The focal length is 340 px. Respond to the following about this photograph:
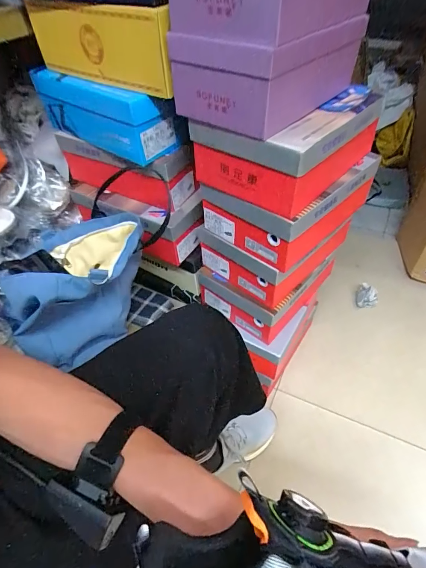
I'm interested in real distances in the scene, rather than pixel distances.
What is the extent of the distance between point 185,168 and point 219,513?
1.805 ft

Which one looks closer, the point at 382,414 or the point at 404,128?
the point at 382,414

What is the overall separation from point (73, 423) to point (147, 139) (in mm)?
482

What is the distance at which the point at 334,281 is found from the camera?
3.665ft

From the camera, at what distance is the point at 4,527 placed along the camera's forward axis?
37.5cm

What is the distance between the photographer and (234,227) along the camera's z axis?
0.629 meters

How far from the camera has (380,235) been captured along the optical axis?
4.575ft

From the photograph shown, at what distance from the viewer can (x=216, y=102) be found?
0.473 meters

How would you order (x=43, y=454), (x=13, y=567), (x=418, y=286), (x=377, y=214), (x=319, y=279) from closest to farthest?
(x=43, y=454) → (x=13, y=567) → (x=319, y=279) → (x=418, y=286) → (x=377, y=214)

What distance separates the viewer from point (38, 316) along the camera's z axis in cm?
53.8

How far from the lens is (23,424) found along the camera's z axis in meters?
0.296

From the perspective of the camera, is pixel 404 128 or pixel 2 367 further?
pixel 404 128

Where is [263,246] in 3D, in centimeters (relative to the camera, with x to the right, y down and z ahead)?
(8.9, -6.6, 59.3)

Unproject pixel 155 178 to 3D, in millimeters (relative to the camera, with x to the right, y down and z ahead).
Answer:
(-113, -206, 660)

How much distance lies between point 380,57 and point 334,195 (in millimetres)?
1387

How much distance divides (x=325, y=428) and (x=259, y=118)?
0.744 meters

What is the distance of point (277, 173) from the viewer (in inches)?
19.31

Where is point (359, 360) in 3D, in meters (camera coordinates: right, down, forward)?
(0.421, 0.221, 0.973)

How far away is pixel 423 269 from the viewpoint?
3.675ft

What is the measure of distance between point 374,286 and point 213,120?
0.855 m

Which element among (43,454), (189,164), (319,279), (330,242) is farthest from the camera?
(319,279)

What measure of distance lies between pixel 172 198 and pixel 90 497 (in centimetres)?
52.5
